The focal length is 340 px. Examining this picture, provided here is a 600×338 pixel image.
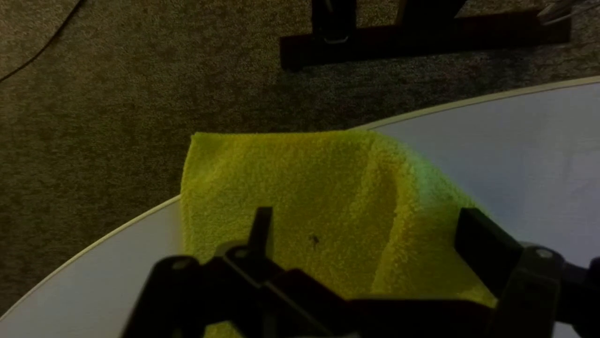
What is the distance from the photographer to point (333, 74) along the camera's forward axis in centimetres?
94.5

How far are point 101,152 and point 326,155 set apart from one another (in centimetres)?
120.5

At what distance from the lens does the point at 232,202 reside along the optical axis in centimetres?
19.3

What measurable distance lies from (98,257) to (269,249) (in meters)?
0.15

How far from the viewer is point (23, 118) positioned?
121.0cm

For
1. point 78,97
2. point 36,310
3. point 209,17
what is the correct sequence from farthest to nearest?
point 78,97 → point 209,17 → point 36,310

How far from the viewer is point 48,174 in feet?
4.01

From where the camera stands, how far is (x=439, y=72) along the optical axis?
0.87 m

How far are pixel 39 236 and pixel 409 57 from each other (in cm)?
141.2

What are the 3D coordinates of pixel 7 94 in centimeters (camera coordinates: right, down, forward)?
(-103.2, -26.8, 121.0)

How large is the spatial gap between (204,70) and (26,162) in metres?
0.77

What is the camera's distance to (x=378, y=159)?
16.9cm

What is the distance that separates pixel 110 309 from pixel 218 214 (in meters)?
0.11

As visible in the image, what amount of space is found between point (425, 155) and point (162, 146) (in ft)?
3.51

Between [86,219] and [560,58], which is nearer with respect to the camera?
[560,58]

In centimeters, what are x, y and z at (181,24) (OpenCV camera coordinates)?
(-36.4, -44.5, 104.3)

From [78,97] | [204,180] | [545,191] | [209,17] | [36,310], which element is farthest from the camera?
[78,97]

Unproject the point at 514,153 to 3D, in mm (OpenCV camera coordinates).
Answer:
(100, -8, 161)

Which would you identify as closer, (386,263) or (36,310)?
(386,263)

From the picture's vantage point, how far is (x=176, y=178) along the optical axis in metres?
1.11

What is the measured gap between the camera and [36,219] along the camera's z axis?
49.71 inches

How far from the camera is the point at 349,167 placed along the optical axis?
17.5cm

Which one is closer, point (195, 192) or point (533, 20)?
point (195, 192)
